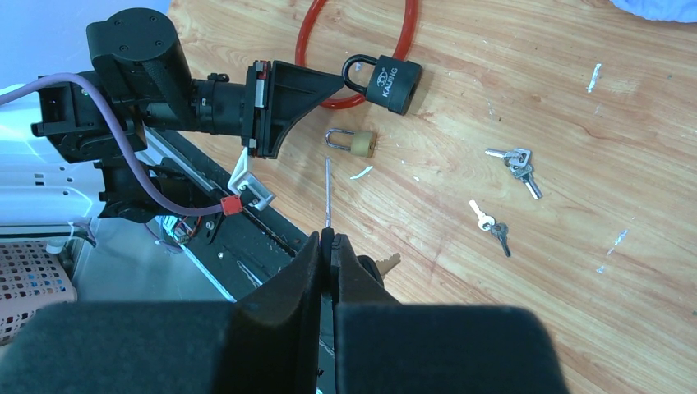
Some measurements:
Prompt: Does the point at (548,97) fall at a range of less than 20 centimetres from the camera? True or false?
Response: False.

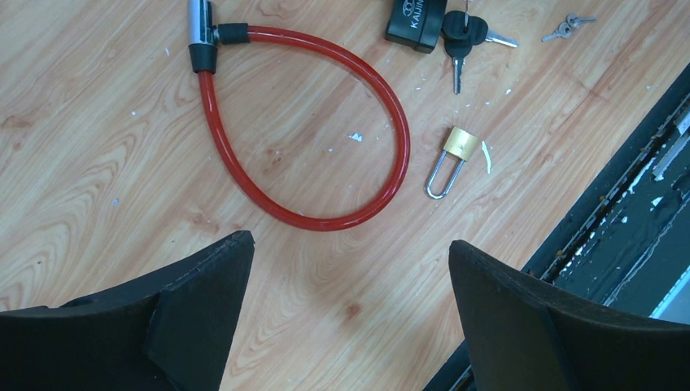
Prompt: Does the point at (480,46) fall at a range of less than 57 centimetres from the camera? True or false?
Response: True.

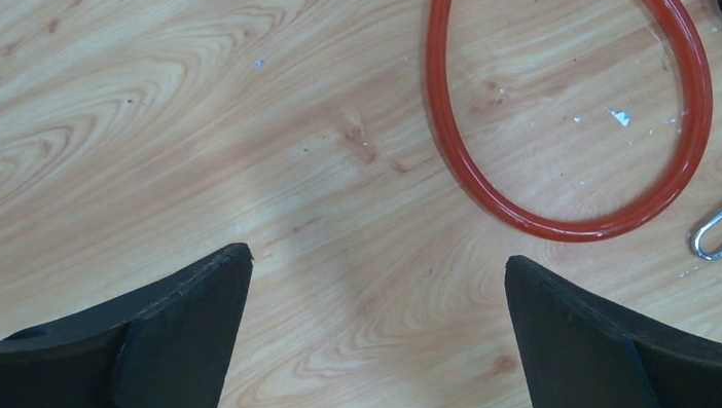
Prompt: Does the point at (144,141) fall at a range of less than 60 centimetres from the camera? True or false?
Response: True.

